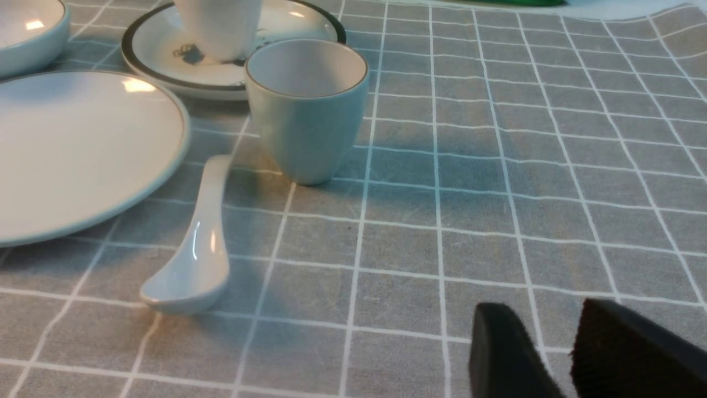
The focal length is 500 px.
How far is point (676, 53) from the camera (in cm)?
51.7
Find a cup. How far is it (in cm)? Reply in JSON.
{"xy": [305, 72], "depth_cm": 33.4}
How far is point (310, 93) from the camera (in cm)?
34.2
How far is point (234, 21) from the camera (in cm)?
40.9
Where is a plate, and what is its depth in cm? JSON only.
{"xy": [94, 126], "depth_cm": 35.7}
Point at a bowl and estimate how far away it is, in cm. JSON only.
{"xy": [35, 24], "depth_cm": 47.9}
